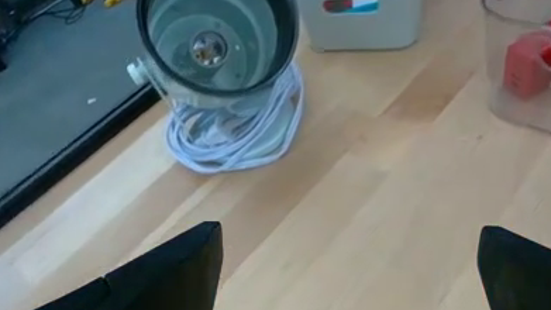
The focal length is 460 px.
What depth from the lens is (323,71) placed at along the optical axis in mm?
497

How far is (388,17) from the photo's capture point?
1.498ft

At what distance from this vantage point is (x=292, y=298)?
1.091 feet

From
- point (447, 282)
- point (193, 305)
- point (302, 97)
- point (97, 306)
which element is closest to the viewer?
point (97, 306)

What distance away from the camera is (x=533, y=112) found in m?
0.380

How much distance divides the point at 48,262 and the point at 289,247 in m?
0.225

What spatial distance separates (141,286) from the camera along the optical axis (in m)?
0.072

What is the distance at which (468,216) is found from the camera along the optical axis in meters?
0.336

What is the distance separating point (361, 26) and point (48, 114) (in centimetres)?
207.1

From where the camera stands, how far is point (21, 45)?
274.7 centimetres

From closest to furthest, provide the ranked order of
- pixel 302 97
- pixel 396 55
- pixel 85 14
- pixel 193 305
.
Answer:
1. pixel 193 305
2. pixel 302 97
3. pixel 396 55
4. pixel 85 14

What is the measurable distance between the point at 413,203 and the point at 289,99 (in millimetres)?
157

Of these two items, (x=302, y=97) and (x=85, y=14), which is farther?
(x=85, y=14)

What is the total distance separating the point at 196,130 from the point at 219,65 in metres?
0.065

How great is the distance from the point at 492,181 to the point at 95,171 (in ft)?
1.265

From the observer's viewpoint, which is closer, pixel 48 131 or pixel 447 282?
pixel 447 282

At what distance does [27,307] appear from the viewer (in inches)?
15.54

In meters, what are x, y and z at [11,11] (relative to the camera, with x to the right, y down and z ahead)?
(-1.630, -0.887, 2.942)

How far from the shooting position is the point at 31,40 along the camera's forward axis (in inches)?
109.14

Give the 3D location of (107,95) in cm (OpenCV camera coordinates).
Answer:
(-77.6, -27.8, 218.1)

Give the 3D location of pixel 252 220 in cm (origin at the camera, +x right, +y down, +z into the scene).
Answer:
(-1.8, 5.6, 39.0)

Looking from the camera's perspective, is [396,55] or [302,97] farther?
[396,55]

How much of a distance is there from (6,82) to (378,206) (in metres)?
2.656
